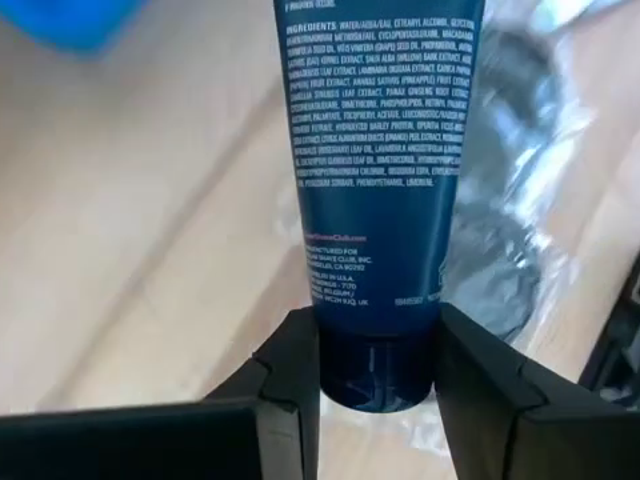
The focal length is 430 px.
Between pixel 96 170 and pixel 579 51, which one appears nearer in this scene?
pixel 96 170

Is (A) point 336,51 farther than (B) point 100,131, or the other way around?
(B) point 100,131

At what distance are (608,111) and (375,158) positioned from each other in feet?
0.816

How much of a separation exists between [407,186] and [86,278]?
14.3 cm

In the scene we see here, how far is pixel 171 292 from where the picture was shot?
0.182 metres

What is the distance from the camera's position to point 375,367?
9.1cm

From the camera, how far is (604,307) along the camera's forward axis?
0.832 ft

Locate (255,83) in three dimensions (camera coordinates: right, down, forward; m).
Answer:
(-0.028, -0.070, 0.193)

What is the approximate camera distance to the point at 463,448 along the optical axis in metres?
0.076

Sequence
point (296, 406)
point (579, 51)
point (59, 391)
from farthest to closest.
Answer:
1. point (579, 51)
2. point (59, 391)
3. point (296, 406)

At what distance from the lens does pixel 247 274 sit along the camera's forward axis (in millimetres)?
191

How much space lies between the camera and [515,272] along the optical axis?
0.186 meters

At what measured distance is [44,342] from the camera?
0.168 metres

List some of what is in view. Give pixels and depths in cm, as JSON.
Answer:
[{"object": "dark blue tube", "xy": [376, 160], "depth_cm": 8.3}]

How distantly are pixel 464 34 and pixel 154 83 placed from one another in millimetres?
144

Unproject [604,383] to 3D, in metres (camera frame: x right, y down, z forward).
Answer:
(0.169, 0.085, 0.247)

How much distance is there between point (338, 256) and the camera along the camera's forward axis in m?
0.089

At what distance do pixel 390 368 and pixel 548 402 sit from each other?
3.7 centimetres
